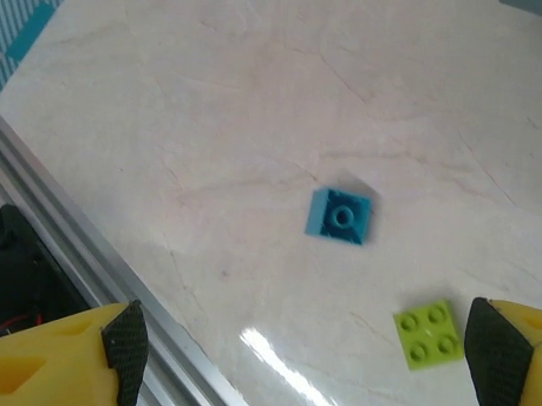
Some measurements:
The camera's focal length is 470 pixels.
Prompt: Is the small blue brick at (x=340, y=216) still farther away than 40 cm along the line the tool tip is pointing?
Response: No

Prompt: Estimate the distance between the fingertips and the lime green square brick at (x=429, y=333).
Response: 19.1 cm

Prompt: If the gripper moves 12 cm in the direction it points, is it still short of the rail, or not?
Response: Yes

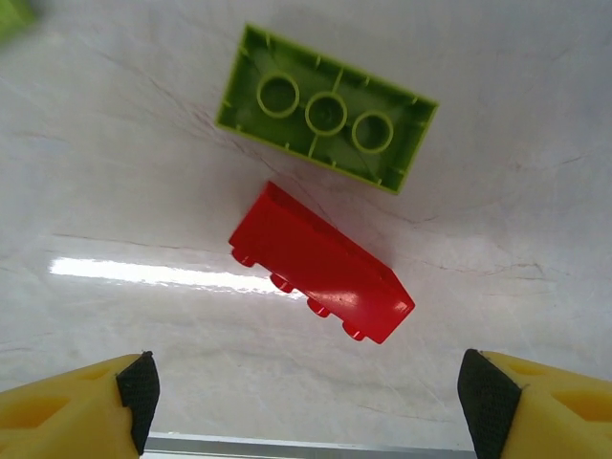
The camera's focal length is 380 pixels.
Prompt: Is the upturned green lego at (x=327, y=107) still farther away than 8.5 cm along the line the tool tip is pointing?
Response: No

